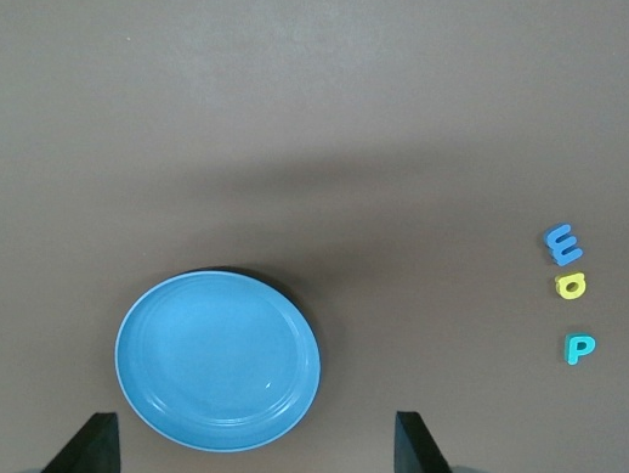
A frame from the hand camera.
Measured along the approach axis, the fingertips are short of the blue plate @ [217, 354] by 30.0 centimeters.
The lateral move that lines the hand up with the blue plate is 6.0 centimeters left.
